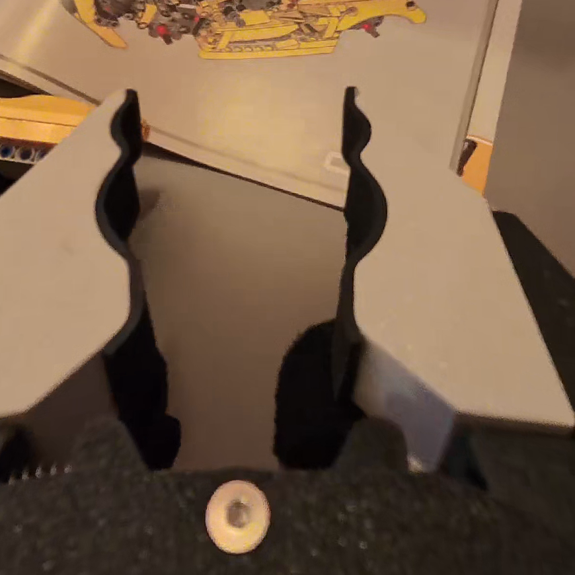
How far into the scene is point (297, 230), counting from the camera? About 21.9 cm.
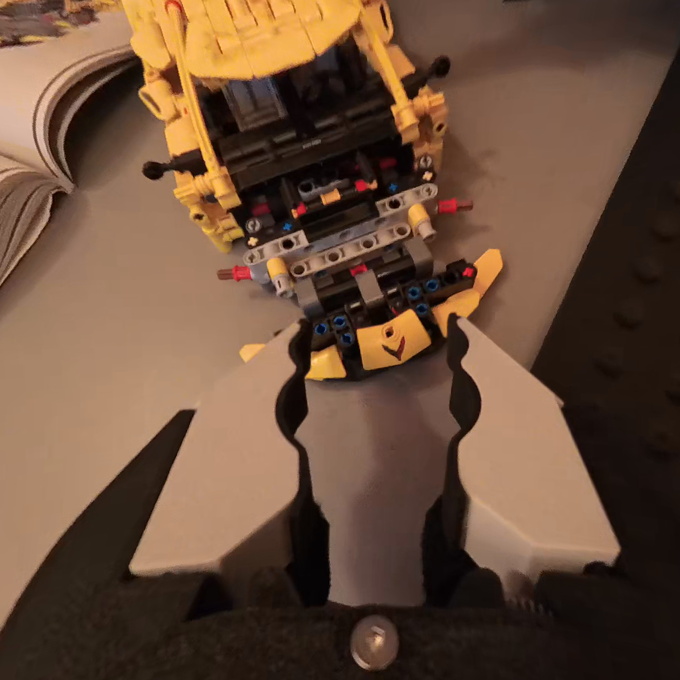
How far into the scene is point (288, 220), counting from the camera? About 18.2 cm.
